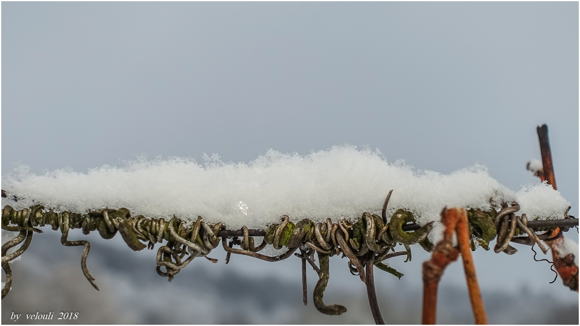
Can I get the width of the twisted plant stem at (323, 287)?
0.4 centimetres
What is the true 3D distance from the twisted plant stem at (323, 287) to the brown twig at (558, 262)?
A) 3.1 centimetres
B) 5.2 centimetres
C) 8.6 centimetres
C
